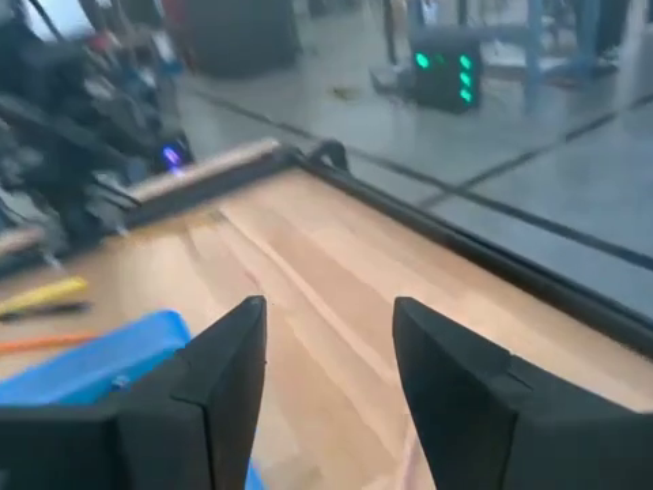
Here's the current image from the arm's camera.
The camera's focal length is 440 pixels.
The surface at (79, 296) from the surface at (478, 132), distance?
8.9ft

The surface at (241, 354) from the surface at (482, 268), distance?
1.4ft

The surface at (532, 249) from the surface at (271, 45), distance?
10.7ft

How far from the camera would you say the surface at (478, 132) is?
9.2ft

Check whether the surface at (271, 45) lies at a greater depth than the surface at (241, 354). Answer yes or no.
yes

Distance of the surface at (79, 296) from camera < 1.3ft? Answer yes or no.
no

the camera and the surface at (229, 31) less than 20ft apart? Answer yes or no.
yes

